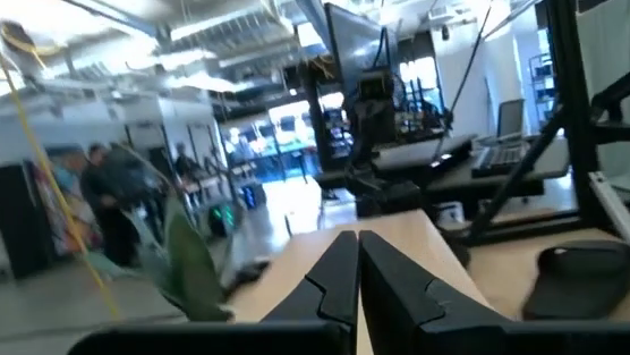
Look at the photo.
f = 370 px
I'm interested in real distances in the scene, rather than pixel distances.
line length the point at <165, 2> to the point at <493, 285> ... 4.49 metres.
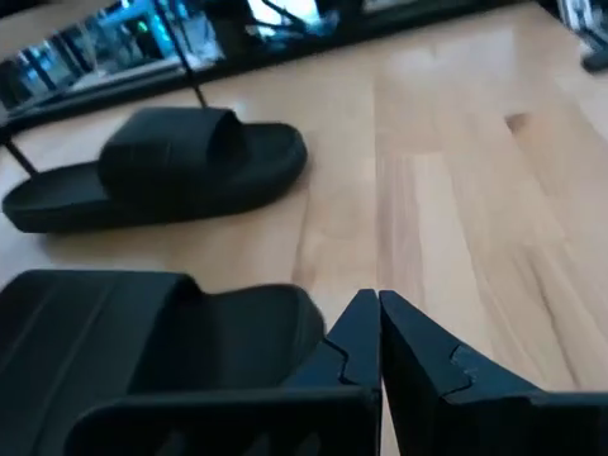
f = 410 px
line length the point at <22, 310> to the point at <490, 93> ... 0.34 metres.
